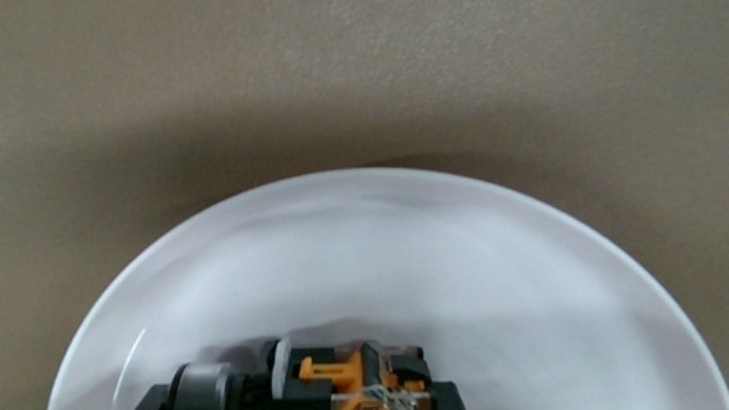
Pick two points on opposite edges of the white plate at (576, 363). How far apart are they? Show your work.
Real size ~ 16.3 cm
Opposite edges: (97, 303), (720, 376)
Size in pixels = sqrt((720 - 97)**2 + (376 - 303)**2) = 627 px
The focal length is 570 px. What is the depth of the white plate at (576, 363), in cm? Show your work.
Distance = focal length * real size / size in pixels = 570 * 16.3 / 627 = 14.8 cm
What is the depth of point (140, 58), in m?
0.153
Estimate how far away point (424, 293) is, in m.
0.152
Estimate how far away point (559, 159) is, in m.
0.150
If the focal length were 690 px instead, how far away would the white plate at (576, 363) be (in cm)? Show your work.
Distance = focal length * real size / size in pixels = 690 * 16.3 / 627 = 17.9 cm
